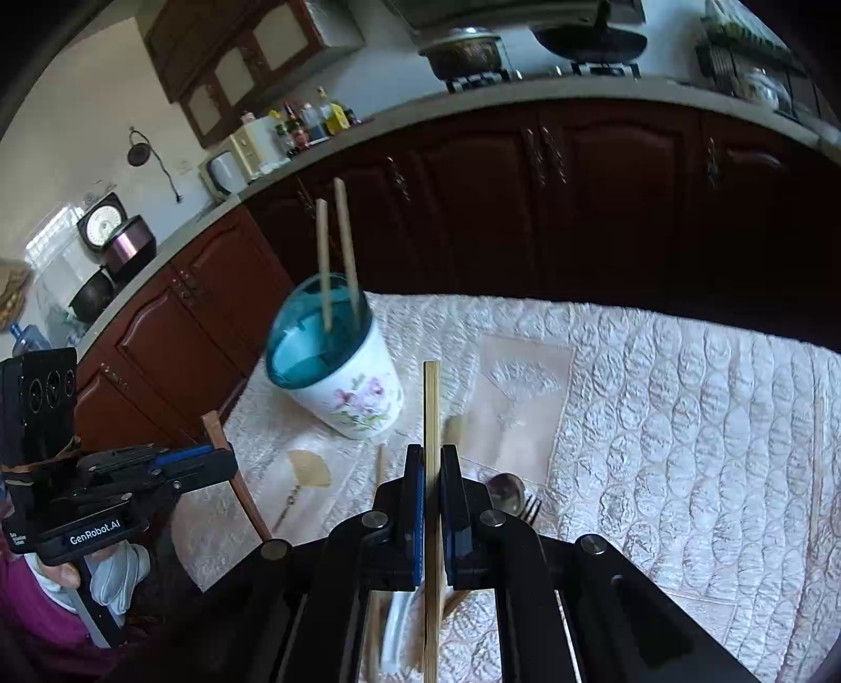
Tell me how long the cup is, end to end.
about 16.8 cm
Does the cup measure less than 20 cm from side to side?
yes
I'd like to know which is nearer the camera: the cream quilted cloth or the pale chopstick seen at <322, 238>.
the cream quilted cloth
Could you estimate how far the cup is from the camera?
about 26.2 cm
Q: distance between the cup seen at <340, 373> and the pale chopstick seen at <322, 238>?
about 14.0 cm
